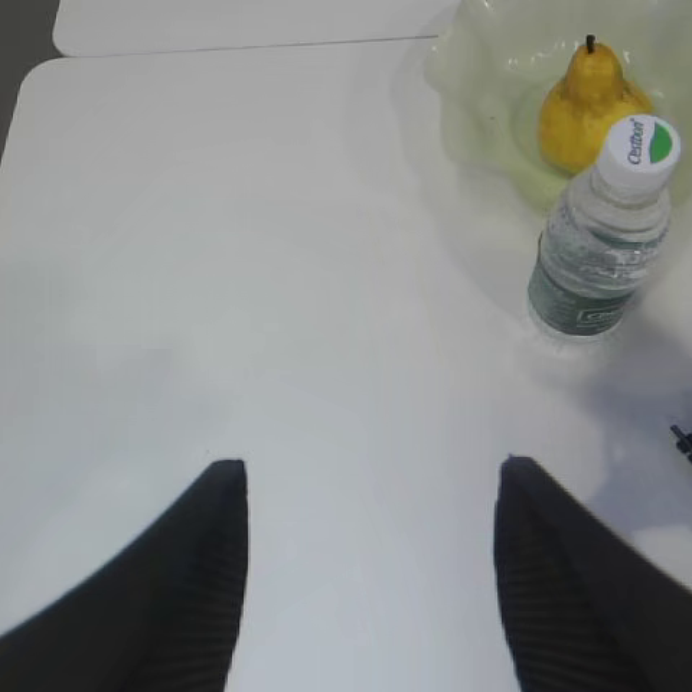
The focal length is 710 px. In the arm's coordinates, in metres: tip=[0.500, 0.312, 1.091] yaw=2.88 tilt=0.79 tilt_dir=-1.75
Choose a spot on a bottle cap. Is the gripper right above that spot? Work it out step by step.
Bottle cap: pixel (640, 152)
Where the gripper would land: (406, 600)
Offset right in the image ≈ 0.104 m
Offset up in the image ≈ 0.171 m
Image right, in the arm's axes = (cos(yaw), sin(yaw)) = (cos(2.88), sin(2.88)) = (-0.966, 0.259)
Image up, in the arm's axes = (-sin(yaw), cos(yaw)) = (-0.259, -0.966)
Move = offset right × image right + offset up × image up = 0.104 × (-0.966, 0.259) + 0.171 × (-0.259, -0.966) = (-0.145, -0.138) m
Goal = tip + move = (0.500, 0.312) + (-0.145, -0.138) = (0.355, 0.174) m
Distance to move = √((-0.145)² + (-0.138)²) = 0.200 m
Lined up (within 0.02 m)? 0.200 ≥ 0.02, so no
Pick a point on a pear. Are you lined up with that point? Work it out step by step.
Pear: pixel (593, 97)
Where the gripper would land: (406, 600)
Offset right in the image ≈ 0.122 m
Offset up in the image ≈ 0.291 m
Image right, in the arm's axes = (cos(yaw), sin(yaw)) = (cos(2.88), sin(2.88)) = (-0.966, 0.259)
Image up, in the arm's axes = (-sin(yaw), cos(yaw)) = (-0.259, -0.966)
Move = offset right × image right + offset up × image up = 0.122 × (-0.966, 0.259) + 0.291 × (-0.259, -0.966) = (-0.193, -0.250) m
Goal = tip + move = (0.500, 0.312) + (-0.193, -0.250) = (0.307, 0.062) m
Distance to move = √((-0.193)² + (-0.250)²) = 0.316 m
Lined up (within 0.02 m)? 0.316 ≥ 0.02, so no
